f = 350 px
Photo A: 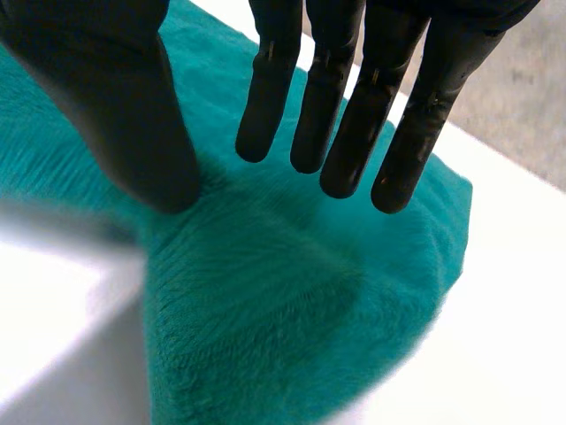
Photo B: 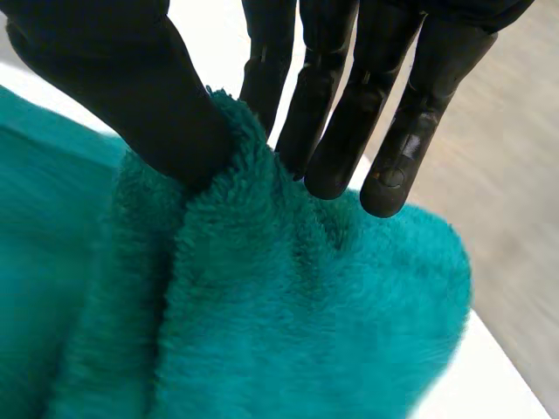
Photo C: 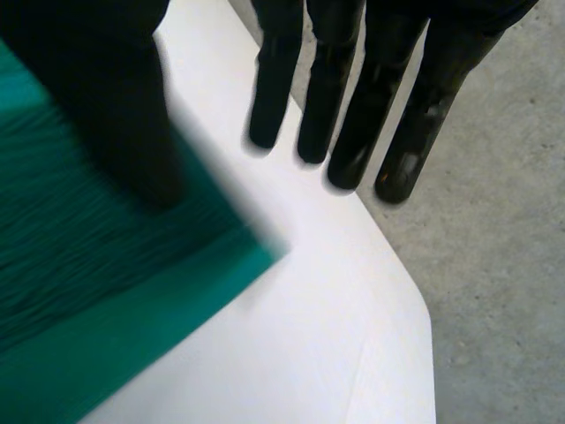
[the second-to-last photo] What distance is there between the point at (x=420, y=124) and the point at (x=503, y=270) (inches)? about 22.0 inches
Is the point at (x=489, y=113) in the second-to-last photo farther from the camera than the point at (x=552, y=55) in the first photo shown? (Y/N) Y
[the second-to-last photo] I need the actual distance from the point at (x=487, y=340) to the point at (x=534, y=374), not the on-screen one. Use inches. about 3.2 inches
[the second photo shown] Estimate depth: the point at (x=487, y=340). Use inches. about 20.5 inches
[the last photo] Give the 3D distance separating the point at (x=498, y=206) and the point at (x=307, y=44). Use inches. about 13.7 inches
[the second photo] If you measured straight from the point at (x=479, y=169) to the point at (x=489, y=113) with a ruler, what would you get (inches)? about 4.0 inches
